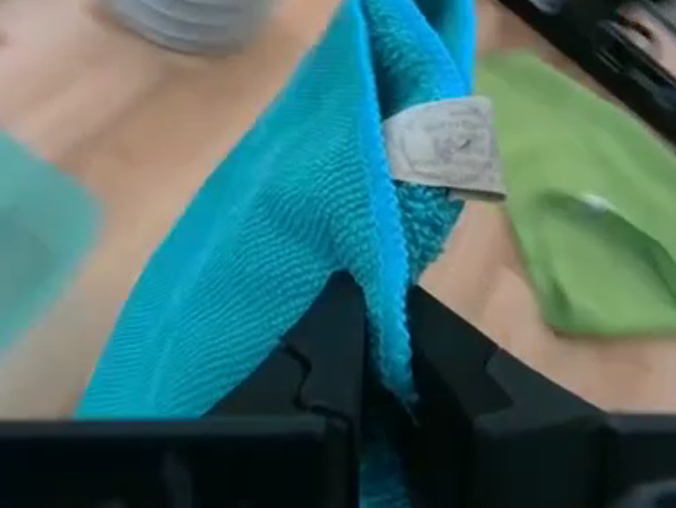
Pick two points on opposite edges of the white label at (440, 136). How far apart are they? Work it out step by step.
Real size ≈ 1.7 cm
Endpoints: (435, 102), (449, 190)
Size in pixels = √((449 - 435)² + (190 - 102)²) = 89 px
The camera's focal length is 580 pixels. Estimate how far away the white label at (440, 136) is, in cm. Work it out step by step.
Depth = focal length · real size / size in pixels = 580 · 1.7 / 89 = 11.1 cm
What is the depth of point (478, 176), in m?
0.105
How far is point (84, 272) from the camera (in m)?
0.314
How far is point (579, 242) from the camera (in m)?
0.473
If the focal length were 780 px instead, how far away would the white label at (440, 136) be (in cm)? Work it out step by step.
Depth = focal length · real size / size in pixels = 780 · 1.7 / 89 = 14.9 cm
